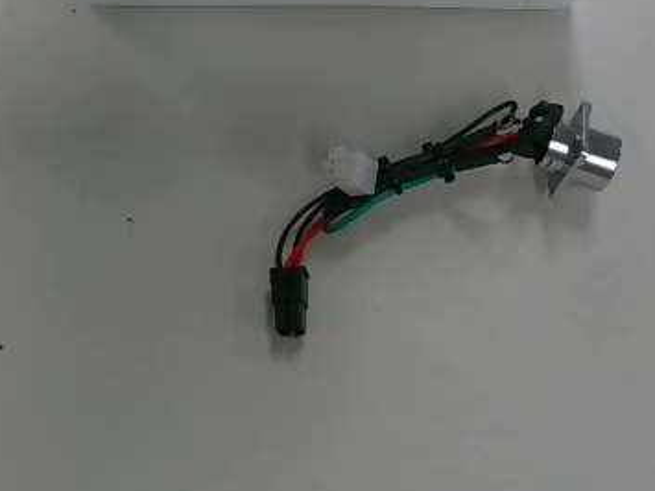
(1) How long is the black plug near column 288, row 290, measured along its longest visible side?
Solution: 2.6 cm
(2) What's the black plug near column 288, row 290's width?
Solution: 1.4 cm
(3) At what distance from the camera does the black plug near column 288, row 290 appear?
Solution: 28.5 cm
